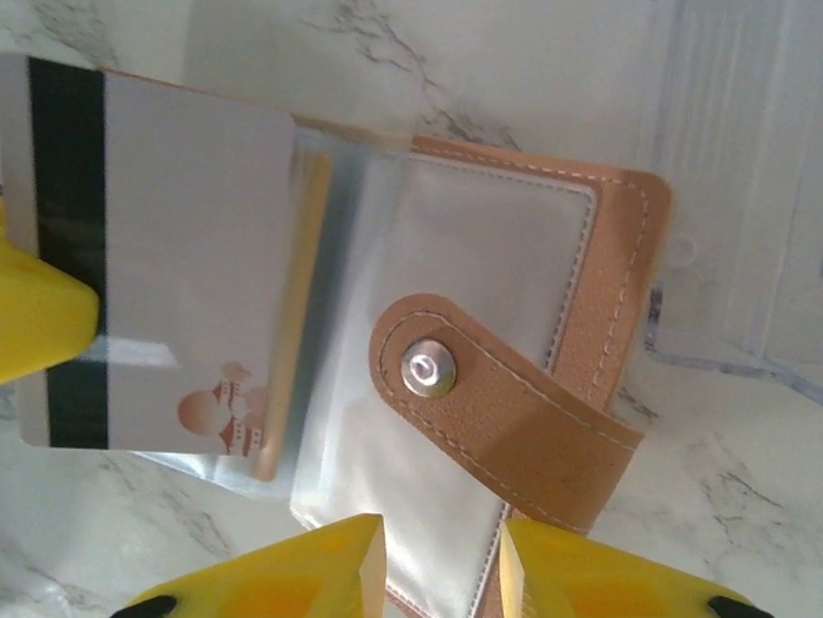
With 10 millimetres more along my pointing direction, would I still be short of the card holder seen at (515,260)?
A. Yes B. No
A.
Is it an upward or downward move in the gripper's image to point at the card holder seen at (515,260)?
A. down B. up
B.
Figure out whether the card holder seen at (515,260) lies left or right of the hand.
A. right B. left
A.
